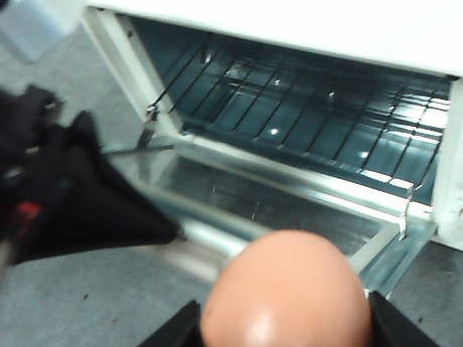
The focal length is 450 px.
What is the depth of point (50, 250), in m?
0.229
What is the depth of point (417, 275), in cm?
38.4
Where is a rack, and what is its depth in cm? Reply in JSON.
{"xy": [359, 123], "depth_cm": 45.5}
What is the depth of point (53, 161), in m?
0.217
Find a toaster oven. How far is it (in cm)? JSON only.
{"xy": [387, 109], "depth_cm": 45.7}
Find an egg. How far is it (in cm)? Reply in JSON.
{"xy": [286, 329], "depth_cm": 9.4}
